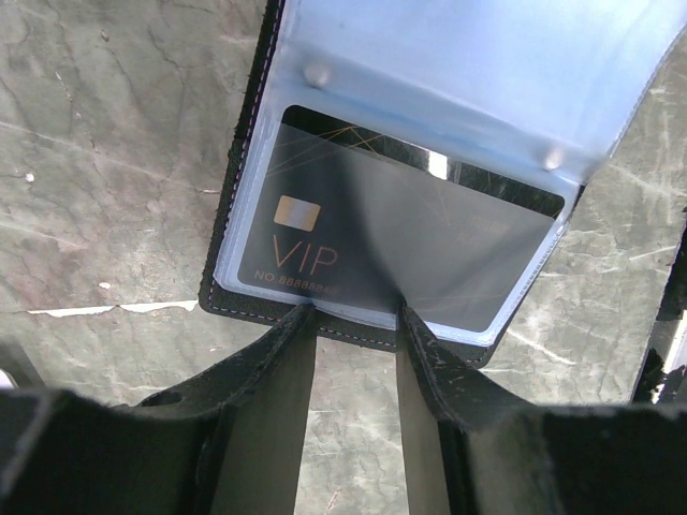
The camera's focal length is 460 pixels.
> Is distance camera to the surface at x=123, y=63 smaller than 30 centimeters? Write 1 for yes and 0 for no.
1
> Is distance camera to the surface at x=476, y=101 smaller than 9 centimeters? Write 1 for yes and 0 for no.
0
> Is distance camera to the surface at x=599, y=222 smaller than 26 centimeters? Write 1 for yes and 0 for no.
1
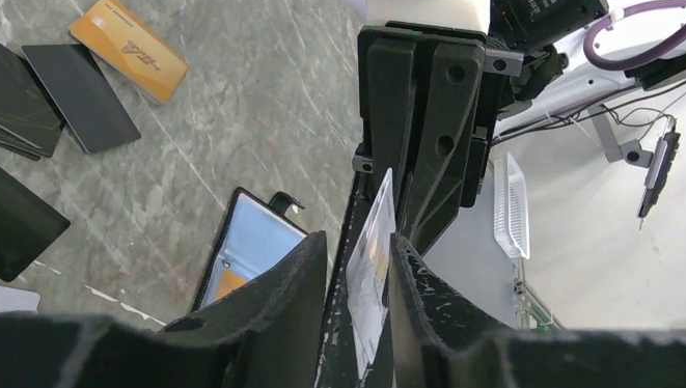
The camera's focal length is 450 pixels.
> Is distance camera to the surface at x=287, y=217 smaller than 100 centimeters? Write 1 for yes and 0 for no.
1
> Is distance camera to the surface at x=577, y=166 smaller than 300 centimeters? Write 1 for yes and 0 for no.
1
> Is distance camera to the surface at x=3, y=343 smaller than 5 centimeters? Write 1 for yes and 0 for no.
1
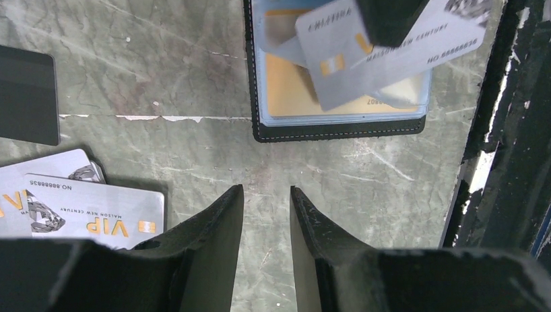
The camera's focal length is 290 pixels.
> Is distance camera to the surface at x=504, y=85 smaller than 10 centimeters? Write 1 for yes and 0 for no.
0
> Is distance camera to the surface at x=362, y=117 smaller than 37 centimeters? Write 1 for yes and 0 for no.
1
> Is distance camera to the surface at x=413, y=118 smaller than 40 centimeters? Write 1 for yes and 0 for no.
1
